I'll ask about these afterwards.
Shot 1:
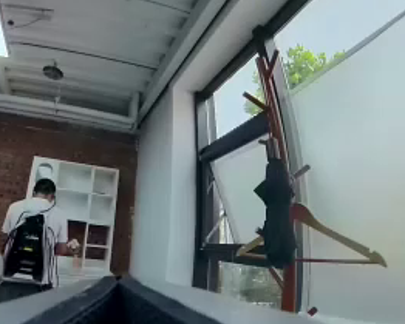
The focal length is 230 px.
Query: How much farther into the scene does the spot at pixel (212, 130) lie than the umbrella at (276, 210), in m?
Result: 1.72
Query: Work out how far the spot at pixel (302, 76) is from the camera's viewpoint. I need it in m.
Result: 1.44
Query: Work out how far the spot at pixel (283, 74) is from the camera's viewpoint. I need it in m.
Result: 1.53
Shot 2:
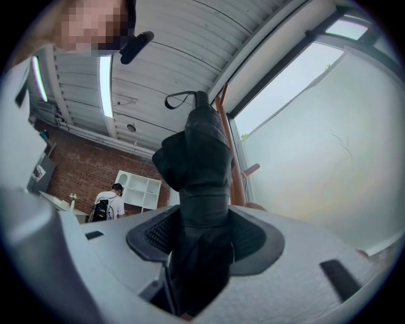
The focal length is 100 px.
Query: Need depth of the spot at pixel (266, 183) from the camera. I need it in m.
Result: 0.71
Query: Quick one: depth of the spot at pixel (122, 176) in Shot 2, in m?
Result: 1.72
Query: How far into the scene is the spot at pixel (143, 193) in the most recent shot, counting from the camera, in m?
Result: 1.83
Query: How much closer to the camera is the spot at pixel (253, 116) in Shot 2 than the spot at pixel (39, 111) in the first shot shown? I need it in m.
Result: 1.26
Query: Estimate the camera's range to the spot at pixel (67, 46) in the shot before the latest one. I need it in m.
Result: 1.88
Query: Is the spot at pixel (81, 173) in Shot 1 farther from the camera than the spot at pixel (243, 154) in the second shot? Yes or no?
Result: yes
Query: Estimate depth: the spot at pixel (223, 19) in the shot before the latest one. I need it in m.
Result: 1.55
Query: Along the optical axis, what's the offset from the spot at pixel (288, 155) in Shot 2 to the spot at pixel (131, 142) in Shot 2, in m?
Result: 1.81
